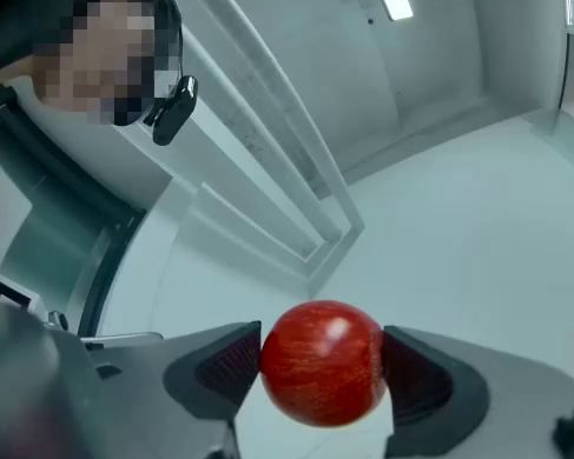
Which has the lower depth value, pixel (262, 258) or pixel (437, 111)?
pixel (262, 258)
Depth of pixel (272, 152) from the viewer? (Unit: cm) Just the number.
79.8
Is it more than 32 centimetres from the camera to pixel (183, 201)?
Yes
